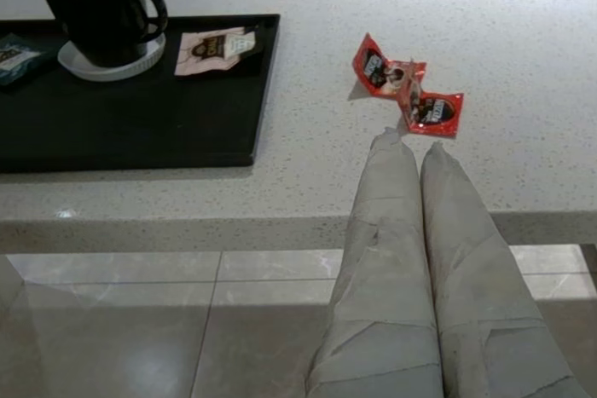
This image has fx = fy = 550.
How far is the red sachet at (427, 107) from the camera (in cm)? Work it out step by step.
Actual size ~ 5.7 cm
Edges: (397, 102), (460, 113)
Size in the image = sqrt((460 - 397)**2 + (113 - 102)**2) = 64 px
Depth = focal length * actual size / size in the image = 550 * 5.7 / 64 = 49.0 cm
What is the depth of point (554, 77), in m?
0.524
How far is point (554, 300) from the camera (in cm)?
145.5
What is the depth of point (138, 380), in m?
1.293
